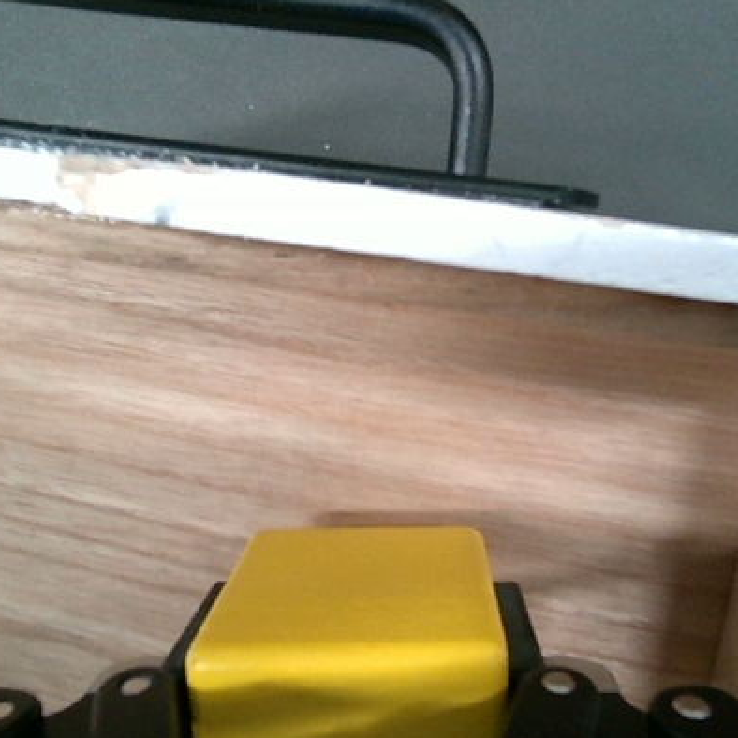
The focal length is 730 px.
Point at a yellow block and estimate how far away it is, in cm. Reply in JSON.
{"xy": [345, 662], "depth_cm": 10.7}
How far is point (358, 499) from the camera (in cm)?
17.0
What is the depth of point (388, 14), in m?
0.124
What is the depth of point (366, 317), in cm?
16.0
